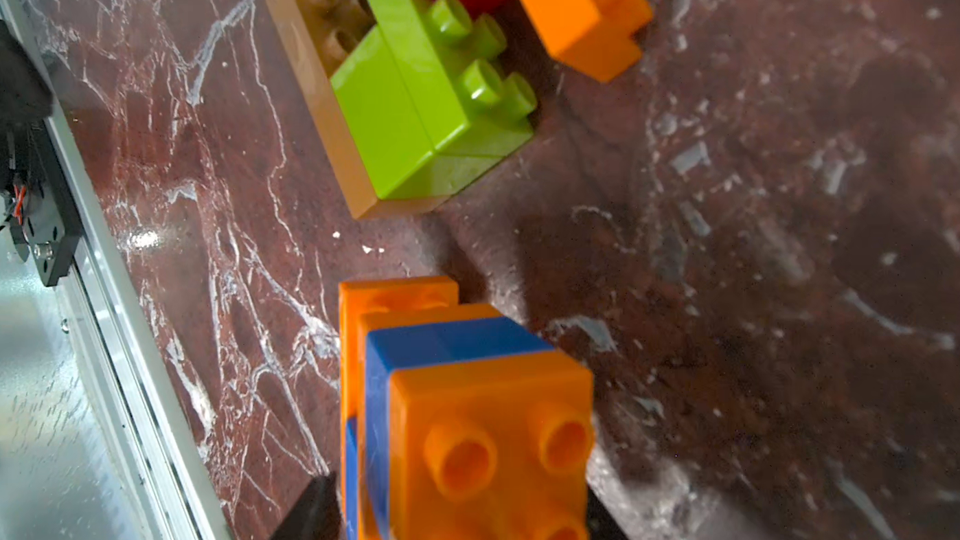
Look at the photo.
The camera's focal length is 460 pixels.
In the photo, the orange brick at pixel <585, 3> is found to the right of the gripper.
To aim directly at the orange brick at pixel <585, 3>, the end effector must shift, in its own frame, up.
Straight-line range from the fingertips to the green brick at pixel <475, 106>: 8 cm.
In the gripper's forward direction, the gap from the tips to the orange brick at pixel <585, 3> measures 2 cm.
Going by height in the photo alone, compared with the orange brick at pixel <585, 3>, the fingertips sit lower.
